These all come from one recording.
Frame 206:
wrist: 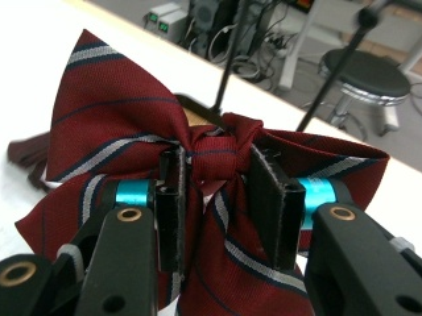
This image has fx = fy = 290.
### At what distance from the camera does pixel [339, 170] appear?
roughly 9.8cm

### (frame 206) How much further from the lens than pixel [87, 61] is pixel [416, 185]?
roughly 28.1cm

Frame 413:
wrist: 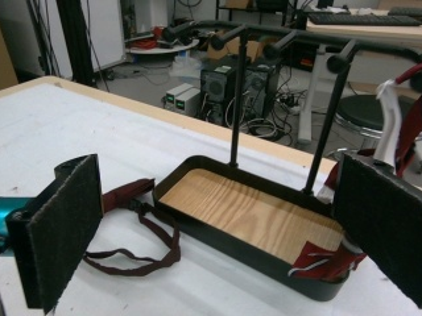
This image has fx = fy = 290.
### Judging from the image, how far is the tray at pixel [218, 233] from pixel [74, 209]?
roughly 21.0cm

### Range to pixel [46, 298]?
roughly 6.0cm

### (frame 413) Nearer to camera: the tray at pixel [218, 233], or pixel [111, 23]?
the tray at pixel [218, 233]

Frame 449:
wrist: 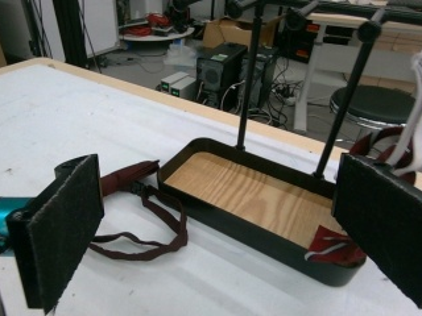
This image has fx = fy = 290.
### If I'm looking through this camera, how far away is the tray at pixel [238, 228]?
roughly 25.9cm

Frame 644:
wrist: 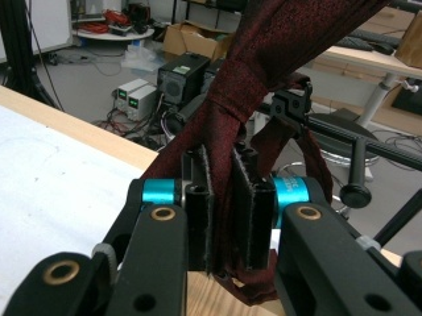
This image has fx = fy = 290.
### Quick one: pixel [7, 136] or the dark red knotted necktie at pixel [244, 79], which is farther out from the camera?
pixel [7, 136]

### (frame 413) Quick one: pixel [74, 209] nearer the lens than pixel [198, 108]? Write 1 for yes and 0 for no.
1

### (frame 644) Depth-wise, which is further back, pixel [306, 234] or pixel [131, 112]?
pixel [131, 112]

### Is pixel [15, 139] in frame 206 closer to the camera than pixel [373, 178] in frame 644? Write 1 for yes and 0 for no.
1

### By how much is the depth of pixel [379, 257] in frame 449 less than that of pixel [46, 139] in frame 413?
35.6cm

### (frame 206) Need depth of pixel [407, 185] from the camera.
roughly 37.4cm

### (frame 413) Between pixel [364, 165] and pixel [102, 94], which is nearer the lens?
pixel [364, 165]

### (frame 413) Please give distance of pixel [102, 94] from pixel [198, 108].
roughly 115.0cm

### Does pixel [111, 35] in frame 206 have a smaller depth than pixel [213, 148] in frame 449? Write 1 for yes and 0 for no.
0

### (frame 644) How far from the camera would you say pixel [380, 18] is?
roughly 192.6cm

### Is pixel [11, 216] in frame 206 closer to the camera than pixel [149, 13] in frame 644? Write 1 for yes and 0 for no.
1

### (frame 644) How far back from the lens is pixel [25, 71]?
roughly 116.3cm

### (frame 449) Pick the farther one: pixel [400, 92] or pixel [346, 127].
pixel [346, 127]

